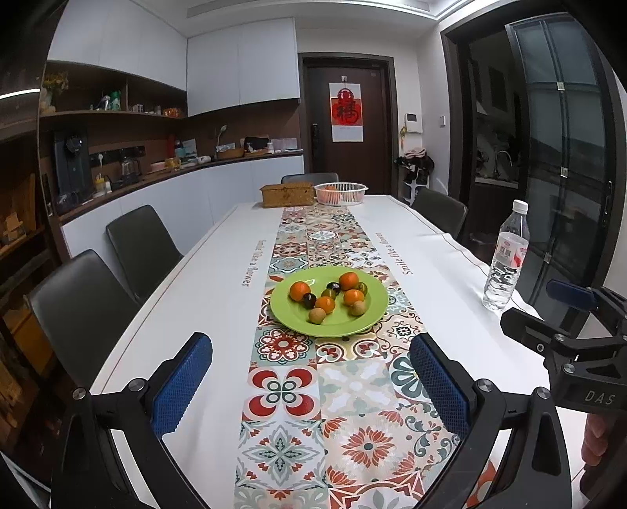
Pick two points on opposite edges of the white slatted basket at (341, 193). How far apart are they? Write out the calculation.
Real size: about 23.4 cm
Edge pixels: (316, 194), (364, 194)
Size in pixels = 364 - 316 = 48 px
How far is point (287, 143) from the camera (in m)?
2.04
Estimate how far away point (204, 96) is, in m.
1.56
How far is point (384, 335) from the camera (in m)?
0.37
